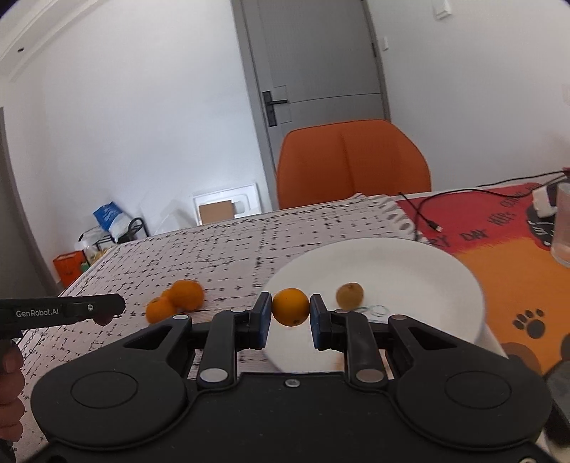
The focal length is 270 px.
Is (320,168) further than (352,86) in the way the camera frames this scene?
No

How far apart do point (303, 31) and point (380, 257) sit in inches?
66.14

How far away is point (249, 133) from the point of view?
161.7 centimetres

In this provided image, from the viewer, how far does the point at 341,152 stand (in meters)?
0.788

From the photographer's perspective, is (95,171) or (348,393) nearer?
(348,393)

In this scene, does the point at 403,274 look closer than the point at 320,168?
Yes

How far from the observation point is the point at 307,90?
1.499m

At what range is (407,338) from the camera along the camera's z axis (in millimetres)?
73

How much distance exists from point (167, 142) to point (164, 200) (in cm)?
42.8

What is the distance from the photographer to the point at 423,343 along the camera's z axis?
0.074m

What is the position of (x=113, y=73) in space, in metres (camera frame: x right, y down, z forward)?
(-1.325, -1.193, 1.351)

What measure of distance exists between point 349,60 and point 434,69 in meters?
0.712

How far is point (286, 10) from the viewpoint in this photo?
1.258m

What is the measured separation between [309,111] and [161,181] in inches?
44.62

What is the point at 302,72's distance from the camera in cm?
144.9

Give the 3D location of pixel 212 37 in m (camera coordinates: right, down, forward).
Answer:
(-0.528, -1.292, 1.326)

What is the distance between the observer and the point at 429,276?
9.65 inches

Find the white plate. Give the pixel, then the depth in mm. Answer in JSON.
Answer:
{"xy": [428, 264], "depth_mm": 253}

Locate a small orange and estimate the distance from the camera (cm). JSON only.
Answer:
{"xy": [290, 307], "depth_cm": 12.3}
